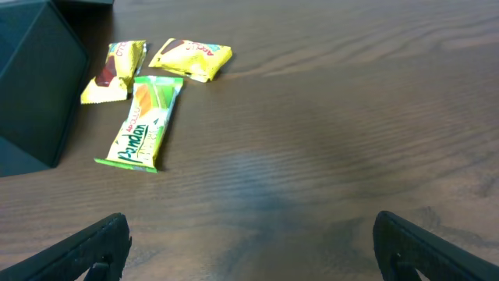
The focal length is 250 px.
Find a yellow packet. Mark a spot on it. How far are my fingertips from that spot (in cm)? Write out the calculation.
Where the fingertips would meet: pixel (246, 232), depth ~ 9.5 cm
Yellow packet: pixel (191, 58), depth ~ 29.4 cm
Forward = object depth - fingertip depth = 29.4 - 9.5 = 19.9 cm
Right of the fingertips ~ -6.5 cm
Down from the fingertips ~ -12.9 cm
Distance = sqrt(forward**2 + right**2 + down**2) = sqrt(19.9**2 + (-6.5)**2 + (-12.9)**2) = 24.6 cm
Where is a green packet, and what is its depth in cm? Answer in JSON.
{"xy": [132, 154], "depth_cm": 22.8}
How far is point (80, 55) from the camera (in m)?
0.33
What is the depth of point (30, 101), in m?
0.24
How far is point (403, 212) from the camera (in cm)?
19.7
